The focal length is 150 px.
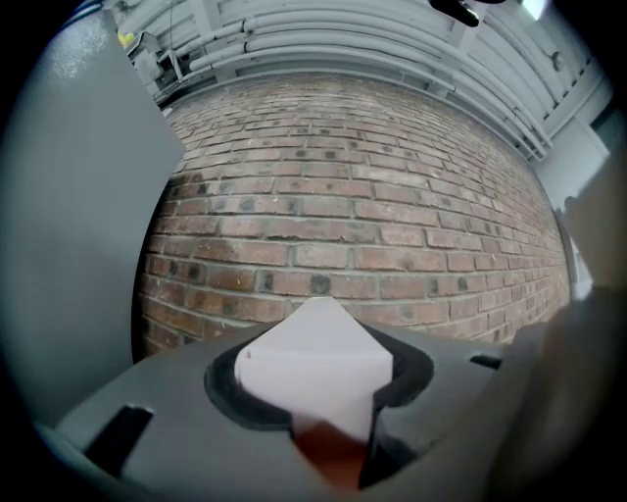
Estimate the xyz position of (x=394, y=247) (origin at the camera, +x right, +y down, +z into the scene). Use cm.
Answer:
(17.3, -0.3, 30.1)

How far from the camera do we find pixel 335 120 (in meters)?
0.43

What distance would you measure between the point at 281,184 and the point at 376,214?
239mm

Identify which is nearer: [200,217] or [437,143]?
[200,217]

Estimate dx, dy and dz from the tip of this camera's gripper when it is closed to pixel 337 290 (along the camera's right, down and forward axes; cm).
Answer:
(3.5, 2.7, 16.7)

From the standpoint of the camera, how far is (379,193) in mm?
339

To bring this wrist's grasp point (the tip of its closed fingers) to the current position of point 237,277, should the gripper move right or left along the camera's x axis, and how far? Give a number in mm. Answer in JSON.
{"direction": "left", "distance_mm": 168}

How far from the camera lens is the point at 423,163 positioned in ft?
1.25

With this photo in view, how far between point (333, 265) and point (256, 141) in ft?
1.49

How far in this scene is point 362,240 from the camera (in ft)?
1.00

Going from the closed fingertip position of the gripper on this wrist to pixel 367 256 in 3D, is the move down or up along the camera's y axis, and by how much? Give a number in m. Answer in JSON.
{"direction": "up", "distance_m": 0.038}

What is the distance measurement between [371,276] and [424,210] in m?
0.24

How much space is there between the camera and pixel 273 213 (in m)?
0.32

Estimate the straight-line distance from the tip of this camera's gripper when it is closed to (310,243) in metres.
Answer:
0.20

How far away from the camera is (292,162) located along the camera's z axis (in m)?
0.37

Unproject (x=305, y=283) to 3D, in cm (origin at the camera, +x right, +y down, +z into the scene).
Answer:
(-1.9, 6.8, 28.0)

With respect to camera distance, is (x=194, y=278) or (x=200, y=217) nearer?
(x=194, y=278)

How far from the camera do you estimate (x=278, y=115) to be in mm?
443

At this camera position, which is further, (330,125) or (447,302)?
(330,125)

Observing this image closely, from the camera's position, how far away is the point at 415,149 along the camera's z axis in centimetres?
39.8

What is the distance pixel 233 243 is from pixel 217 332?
0.19m

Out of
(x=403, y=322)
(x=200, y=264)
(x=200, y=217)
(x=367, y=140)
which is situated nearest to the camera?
(x=403, y=322)

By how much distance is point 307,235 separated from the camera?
306 millimetres

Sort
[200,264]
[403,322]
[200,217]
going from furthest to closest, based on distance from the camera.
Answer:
[200,217] → [200,264] → [403,322]

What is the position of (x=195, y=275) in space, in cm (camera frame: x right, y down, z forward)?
(-27.3, 6.0, 28.1)

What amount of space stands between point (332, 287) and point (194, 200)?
0.43 metres

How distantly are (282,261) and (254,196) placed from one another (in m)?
0.18
